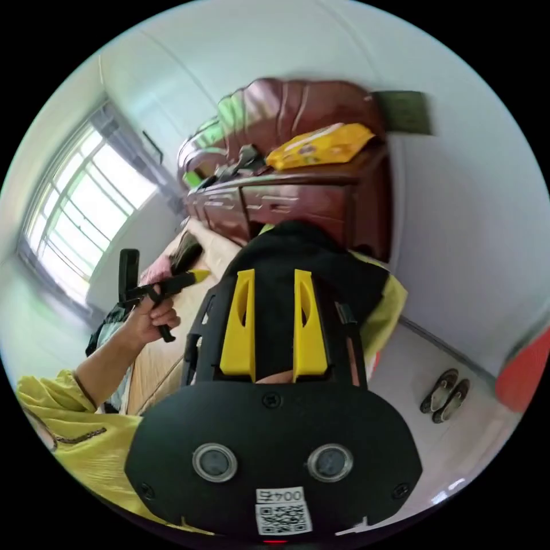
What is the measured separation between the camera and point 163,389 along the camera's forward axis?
561mm

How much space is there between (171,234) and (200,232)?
5.133ft

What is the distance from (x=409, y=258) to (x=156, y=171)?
2.762 meters

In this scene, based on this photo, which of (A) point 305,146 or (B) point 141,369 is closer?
(A) point 305,146

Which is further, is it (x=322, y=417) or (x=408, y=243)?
(x=408, y=243)

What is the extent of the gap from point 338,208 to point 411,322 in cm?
103.2

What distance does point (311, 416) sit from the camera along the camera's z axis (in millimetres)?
39

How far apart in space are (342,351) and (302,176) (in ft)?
1.112

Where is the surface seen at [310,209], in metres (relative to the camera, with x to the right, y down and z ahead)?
(0.084, -0.156, 0.340)

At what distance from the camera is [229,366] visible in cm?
6.0

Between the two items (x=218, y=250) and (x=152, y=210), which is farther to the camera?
(x=152, y=210)

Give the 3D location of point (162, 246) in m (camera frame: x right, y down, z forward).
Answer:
(-1.804, -0.513, 2.215)

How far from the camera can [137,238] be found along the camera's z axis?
191.4 centimetres

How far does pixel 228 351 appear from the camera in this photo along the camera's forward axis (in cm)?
6.5

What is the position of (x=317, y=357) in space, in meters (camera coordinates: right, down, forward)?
(0.019, 0.035, 0.063)

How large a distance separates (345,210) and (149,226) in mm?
2743

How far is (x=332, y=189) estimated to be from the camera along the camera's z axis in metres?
0.267

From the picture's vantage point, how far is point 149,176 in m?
1.535

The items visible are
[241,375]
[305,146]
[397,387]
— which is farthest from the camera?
[397,387]

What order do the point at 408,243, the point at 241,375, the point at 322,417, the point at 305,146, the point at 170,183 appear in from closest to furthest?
1. the point at 322,417
2. the point at 241,375
3. the point at 305,146
4. the point at 408,243
5. the point at 170,183

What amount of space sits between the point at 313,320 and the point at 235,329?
0.040m

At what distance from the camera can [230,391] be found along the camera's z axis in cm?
4.6

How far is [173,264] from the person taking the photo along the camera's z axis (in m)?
1.070
